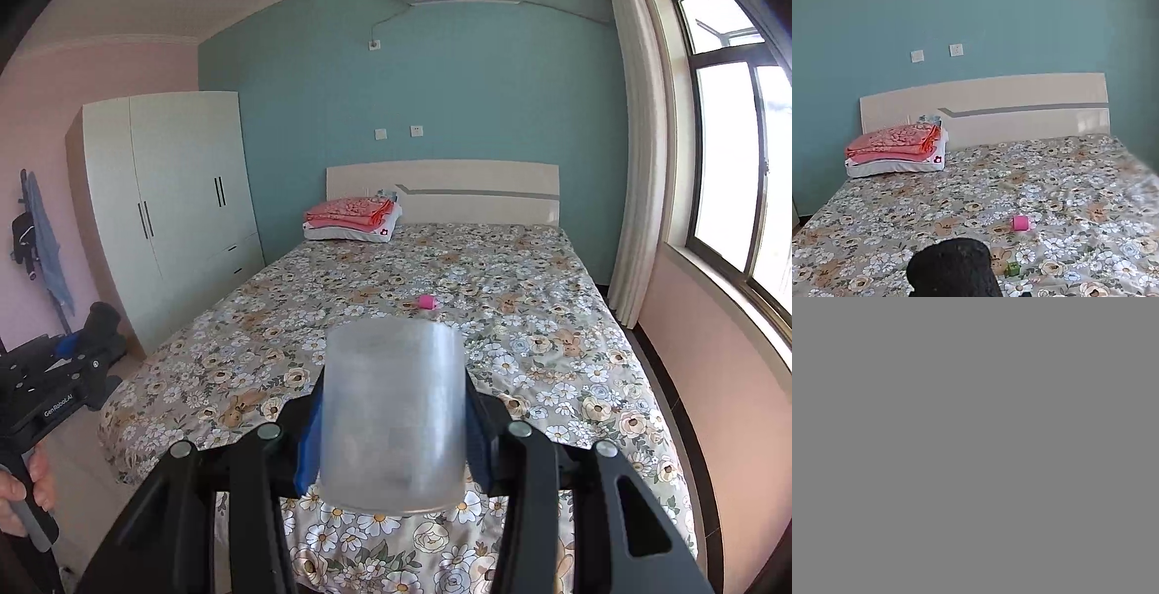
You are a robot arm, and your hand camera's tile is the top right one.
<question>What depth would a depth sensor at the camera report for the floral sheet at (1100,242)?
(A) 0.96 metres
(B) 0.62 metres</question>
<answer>(A) 0.96 metres</answer>
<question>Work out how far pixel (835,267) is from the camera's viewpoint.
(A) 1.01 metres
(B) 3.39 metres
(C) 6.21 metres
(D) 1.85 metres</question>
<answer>(A) 1.01 metres</answer>
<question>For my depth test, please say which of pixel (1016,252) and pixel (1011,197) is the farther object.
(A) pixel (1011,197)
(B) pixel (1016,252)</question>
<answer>(A) pixel (1011,197)</answer>
